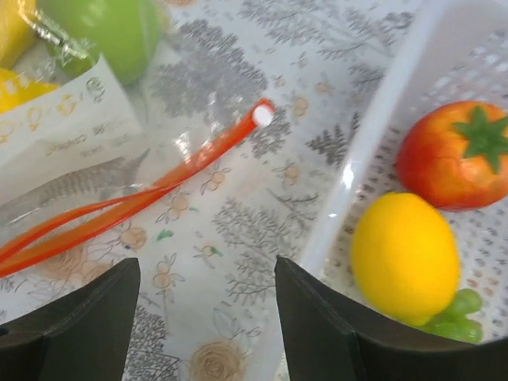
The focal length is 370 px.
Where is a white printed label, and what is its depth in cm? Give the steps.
Location: (77, 127)
Opposite edges: (10, 110), (44, 182)
Size in pixels = sqrt((44 - 10)^2 + (182 - 110)^2) = 80 px
Physical size: about 4.7 cm
Distance = focal length * physical size / size in pixels = 370 * 4.7 / 80 = 21.7 cm
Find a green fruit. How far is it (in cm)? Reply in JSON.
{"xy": [117, 25], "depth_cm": 24.2}
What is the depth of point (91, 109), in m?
0.225
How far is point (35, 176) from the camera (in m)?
0.230
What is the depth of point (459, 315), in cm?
25.7
